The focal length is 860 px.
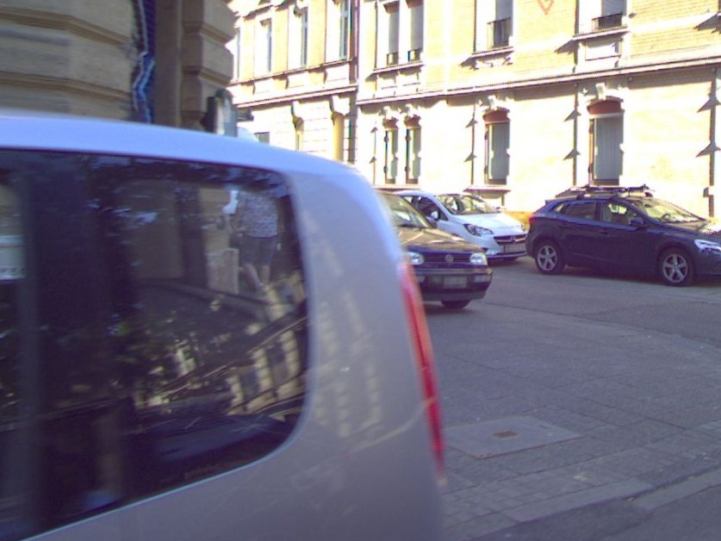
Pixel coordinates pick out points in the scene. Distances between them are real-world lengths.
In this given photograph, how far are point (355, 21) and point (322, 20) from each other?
79.1 inches

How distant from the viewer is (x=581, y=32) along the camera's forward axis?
18.9 m

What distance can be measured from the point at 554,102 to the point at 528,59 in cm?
143

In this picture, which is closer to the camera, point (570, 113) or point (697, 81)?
point (697, 81)

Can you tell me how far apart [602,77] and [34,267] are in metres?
17.9

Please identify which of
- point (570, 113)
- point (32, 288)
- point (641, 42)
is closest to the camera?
point (32, 288)

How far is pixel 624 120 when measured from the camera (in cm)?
1832

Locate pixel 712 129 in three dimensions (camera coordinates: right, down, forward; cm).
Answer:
(710, -271, 1642)

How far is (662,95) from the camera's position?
56.9 feet

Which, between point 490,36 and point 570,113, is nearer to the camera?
point 570,113

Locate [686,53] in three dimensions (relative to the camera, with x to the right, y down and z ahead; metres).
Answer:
(6.67, -4.25, 16.66)

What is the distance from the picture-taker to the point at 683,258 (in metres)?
13.3

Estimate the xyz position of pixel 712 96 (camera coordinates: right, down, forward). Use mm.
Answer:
(7102, -3347, 16371)

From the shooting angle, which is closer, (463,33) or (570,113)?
(570,113)

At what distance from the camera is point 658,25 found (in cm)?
1732

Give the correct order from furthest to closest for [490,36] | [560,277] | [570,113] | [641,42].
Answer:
[490,36]
[570,113]
[641,42]
[560,277]

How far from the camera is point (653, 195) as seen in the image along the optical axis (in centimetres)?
1446

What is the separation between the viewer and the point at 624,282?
13.5 meters

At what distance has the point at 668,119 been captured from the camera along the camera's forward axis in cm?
1727

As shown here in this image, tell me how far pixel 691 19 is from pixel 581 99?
127 inches

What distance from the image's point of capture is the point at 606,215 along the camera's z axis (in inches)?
573

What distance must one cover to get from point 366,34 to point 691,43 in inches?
467

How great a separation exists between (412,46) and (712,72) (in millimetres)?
12575
